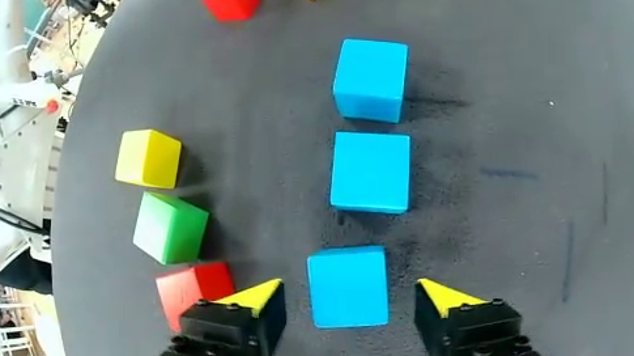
Suppose a straight sweep across the picture passes the blue cube at x=370, y=75 and then the green cube at x=170, y=229. Does it end on the right or left side?

Left.

Would sliding the blue cube at x=370, y=75 a little rightward in the image bring it nearer to the green cube at x=170, y=229?

No.

Which is safer from a crop that removes the bottom part of the photo, the blue cube at x=370, y=75 or the green cube at x=170, y=229?

The blue cube.

